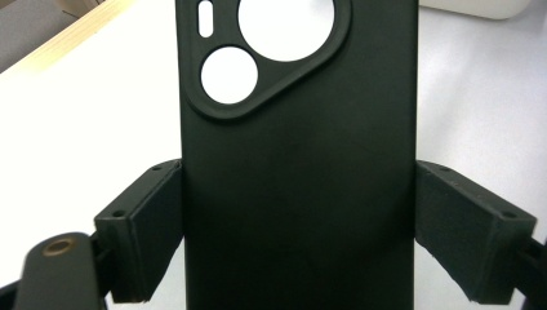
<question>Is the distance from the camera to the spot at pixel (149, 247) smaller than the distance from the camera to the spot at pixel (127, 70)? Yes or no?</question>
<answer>yes</answer>
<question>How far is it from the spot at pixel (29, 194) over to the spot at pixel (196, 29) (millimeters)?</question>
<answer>227 mm</answer>
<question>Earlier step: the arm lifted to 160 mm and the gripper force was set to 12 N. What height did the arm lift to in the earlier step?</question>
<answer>160 mm</answer>
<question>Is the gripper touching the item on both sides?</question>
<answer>Yes, on both sides.</answer>
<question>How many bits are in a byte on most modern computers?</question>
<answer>Eight bits</answer>
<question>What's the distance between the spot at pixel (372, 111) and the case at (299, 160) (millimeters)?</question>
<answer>~25 mm</answer>
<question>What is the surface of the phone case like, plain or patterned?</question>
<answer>It is plain, with no printed pattern.</answer>
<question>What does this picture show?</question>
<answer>A black phone case with camera cutouts is held between the two dark jaws of a gripper above a white surface.</answer>
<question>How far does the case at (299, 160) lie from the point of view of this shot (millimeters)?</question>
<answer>About 82 mm from the camera.</answer>
